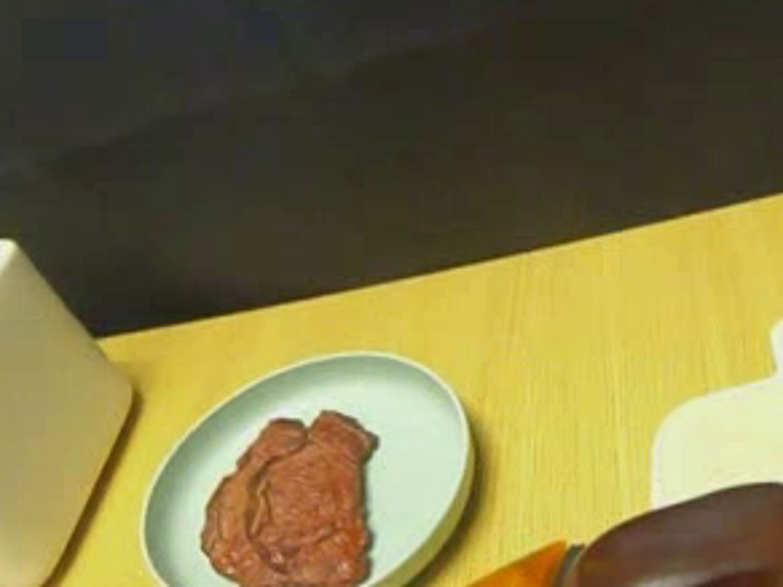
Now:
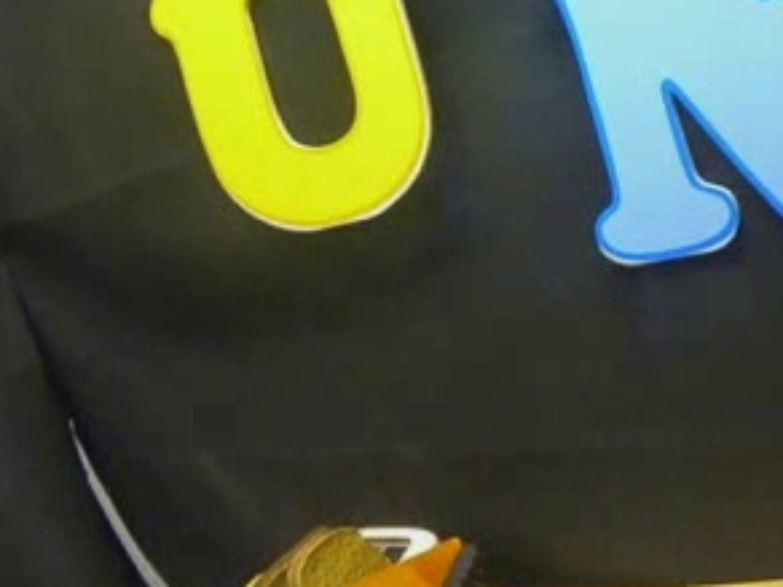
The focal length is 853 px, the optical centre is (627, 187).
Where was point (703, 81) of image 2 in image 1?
out of view
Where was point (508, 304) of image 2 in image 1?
out of view
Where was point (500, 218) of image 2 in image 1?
out of view
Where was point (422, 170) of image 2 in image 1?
out of view
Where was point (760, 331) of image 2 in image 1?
out of view
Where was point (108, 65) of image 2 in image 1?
out of view
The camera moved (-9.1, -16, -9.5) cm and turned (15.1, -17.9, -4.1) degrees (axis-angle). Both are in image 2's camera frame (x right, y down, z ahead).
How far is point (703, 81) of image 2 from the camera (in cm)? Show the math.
Match in image 1: out of view, so can't triangulate
Depth by eye: about 55.3 cm
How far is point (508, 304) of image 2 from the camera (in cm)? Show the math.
Match in image 1: out of view, so can't triangulate
Depth by eye: about 65.7 cm
